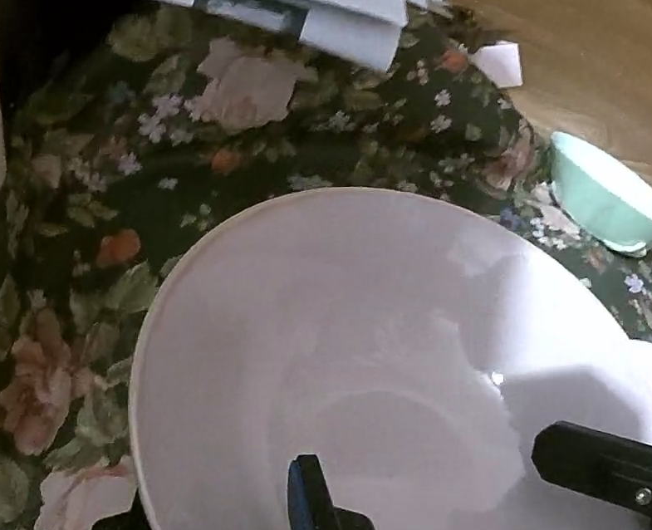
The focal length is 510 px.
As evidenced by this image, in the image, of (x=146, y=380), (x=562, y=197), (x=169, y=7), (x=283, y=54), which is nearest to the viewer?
(x=146, y=380)

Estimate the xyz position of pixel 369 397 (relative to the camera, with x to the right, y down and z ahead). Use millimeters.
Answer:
(15, 42, 160)

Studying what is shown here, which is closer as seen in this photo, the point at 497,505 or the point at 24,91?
the point at 497,505

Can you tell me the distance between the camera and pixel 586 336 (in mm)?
159

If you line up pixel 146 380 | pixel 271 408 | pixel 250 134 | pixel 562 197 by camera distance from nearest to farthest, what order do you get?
pixel 146 380 < pixel 271 408 < pixel 250 134 < pixel 562 197

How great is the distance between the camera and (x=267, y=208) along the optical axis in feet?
0.469

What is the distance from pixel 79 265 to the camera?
0.212 metres

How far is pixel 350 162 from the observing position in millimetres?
329

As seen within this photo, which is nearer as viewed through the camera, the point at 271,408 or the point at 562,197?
the point at 271,408

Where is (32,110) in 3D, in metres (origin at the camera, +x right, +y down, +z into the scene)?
(-0.146, -0.086, 0.224)

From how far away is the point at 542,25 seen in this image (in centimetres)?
38.7

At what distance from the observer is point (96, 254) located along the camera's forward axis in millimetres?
218

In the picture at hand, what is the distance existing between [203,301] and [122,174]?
163 millimetres

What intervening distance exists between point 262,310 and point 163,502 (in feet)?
0.225

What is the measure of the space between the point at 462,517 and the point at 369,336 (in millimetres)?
67

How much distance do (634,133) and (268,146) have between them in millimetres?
402

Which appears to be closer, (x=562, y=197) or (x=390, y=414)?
(x=390, y=414)

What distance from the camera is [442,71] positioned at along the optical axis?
0.960 ft

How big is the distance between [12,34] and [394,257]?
0.232m

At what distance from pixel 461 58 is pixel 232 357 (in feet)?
0.821

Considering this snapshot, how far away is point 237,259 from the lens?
13.7cm

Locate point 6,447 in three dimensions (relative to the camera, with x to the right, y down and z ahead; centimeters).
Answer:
(-11.4, 6.4, 14.8)

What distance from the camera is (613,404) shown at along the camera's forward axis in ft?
0.479
